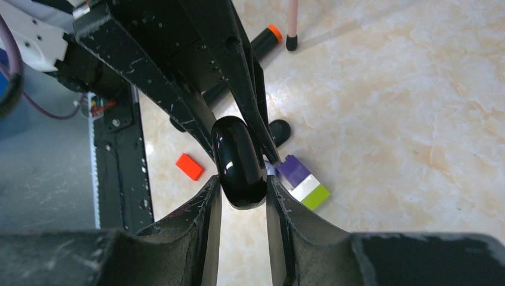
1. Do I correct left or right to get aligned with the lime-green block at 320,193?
Right.
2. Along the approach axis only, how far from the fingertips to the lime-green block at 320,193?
Approximately 10 cm.
